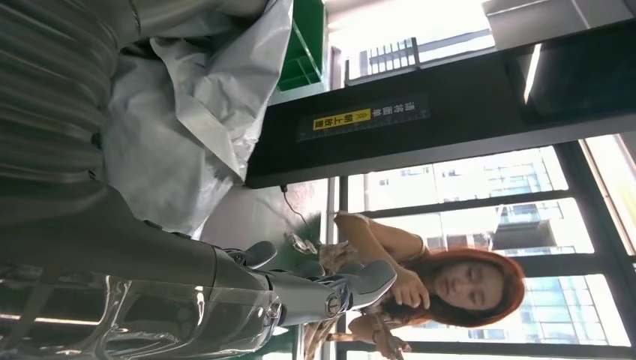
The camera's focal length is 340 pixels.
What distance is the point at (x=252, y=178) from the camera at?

22.0 inches.

